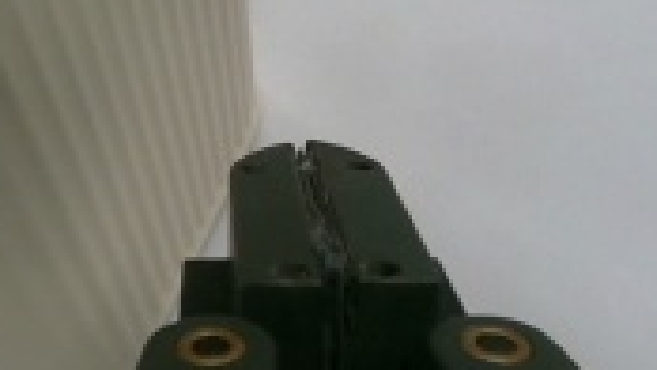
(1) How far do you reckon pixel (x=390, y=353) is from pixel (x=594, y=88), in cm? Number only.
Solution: 11.9
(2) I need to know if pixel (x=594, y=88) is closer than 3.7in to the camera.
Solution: No
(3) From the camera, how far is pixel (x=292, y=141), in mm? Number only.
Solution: 173
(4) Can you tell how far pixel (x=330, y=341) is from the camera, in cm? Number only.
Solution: 8.1
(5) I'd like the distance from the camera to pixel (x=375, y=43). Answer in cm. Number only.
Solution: 18.8
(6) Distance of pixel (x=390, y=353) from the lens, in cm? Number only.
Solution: 8.0
